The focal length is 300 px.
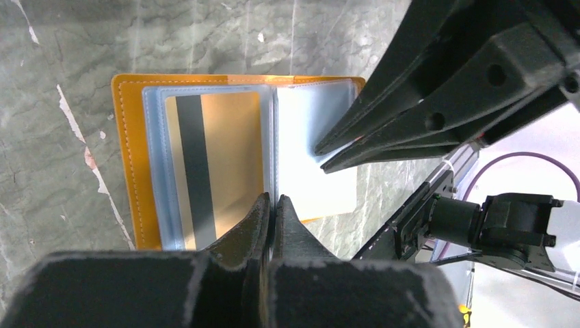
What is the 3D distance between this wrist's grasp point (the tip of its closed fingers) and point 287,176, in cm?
4.8

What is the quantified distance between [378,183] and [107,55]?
0.279m

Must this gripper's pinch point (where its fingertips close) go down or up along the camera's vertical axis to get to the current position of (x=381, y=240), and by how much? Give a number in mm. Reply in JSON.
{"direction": "down", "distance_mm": 72}

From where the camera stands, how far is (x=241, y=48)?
0.181m

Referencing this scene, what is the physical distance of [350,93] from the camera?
0.205 meters

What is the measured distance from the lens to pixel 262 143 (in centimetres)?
18.8

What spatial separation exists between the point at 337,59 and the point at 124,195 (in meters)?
0.192

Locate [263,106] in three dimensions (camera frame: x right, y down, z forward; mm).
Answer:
(-16, -36, 182)

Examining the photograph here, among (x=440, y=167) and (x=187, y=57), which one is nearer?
(x=187, y=57)

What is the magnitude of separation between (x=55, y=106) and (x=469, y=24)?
0.172m

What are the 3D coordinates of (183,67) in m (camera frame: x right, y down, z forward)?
(-0.056, -0.052, 0.157)

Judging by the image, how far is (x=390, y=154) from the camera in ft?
0.608

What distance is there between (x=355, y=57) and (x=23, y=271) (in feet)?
0.872

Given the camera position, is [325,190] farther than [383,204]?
No

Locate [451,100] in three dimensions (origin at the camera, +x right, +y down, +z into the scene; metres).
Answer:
(0.067, -0.027, 0.121)

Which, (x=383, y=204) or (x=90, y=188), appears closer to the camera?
(x=90, y=188)

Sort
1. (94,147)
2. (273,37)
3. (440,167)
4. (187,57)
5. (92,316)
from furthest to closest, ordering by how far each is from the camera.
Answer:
(440,167) > (273,37) > (187,57) > (94,147) > (92,316)

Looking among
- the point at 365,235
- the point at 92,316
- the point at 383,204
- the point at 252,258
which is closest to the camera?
the point at 92,316

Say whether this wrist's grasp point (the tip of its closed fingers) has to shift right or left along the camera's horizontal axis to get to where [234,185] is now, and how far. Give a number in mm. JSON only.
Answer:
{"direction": "left", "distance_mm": 27}

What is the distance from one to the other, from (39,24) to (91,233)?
90 mm

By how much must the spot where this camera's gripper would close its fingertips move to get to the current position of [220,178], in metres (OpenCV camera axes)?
(-0.034, -0.010, 0.022)

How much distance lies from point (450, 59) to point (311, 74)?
114 mm

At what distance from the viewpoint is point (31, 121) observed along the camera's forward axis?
0.382 feet

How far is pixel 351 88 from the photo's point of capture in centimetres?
20.6

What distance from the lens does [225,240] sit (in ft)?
0.286

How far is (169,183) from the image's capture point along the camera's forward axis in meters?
0.153

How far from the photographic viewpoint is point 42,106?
0.118 m
